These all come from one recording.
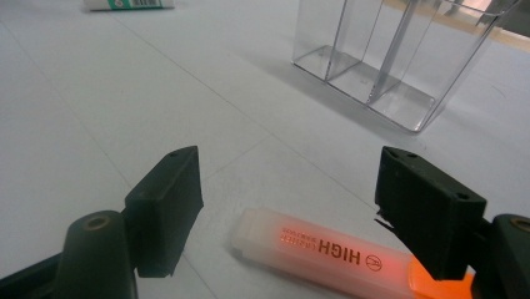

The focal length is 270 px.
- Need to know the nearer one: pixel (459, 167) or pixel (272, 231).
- Pixel (272, 231), by the look of it.
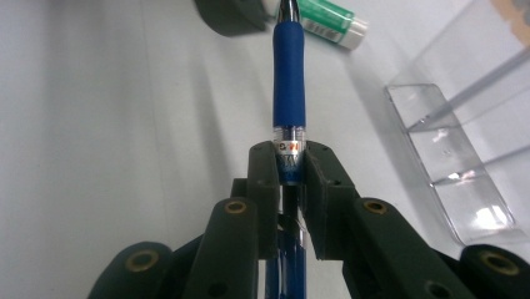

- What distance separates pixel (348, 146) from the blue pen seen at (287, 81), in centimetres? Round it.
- Roughly 10 centimeters in a straight line.
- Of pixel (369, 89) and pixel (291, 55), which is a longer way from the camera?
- Pixel (369, 89) is deeper.
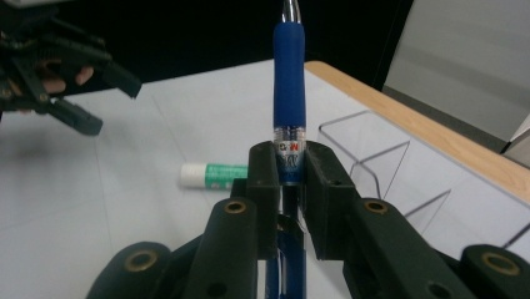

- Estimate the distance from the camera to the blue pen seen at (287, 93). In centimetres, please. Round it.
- The camera is 10 centimeters from the blue pen seen at (287, 93).
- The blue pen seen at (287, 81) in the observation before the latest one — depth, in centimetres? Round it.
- Estimated at 10 centimeters.
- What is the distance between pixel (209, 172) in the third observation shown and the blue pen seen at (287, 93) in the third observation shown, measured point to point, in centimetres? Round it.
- Estimated: 20 centimeters.
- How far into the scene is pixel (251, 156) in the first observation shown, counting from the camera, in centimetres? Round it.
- Around 18 centimeters.
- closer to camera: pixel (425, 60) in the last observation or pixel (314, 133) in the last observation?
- Pixel (314, 133) in the last observation sits closer.
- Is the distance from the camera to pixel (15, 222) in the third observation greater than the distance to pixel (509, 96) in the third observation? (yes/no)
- No
